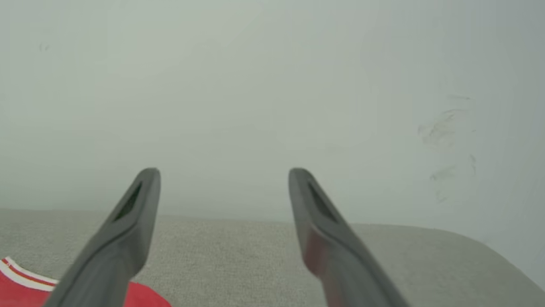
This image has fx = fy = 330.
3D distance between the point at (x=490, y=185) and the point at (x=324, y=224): 716 millimetres.
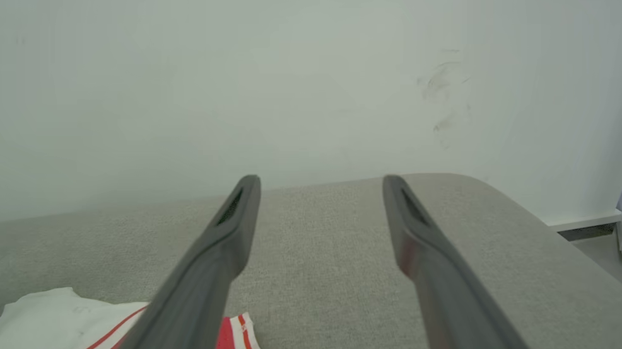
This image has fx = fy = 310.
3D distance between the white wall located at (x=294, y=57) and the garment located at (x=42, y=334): 496 millimetres.
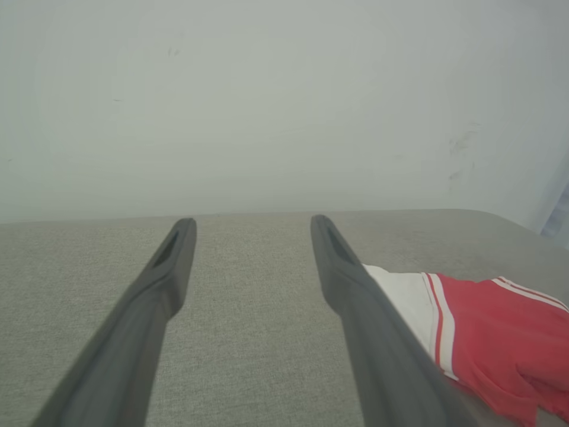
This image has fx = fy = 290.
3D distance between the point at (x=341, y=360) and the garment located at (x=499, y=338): 137 millimetres.
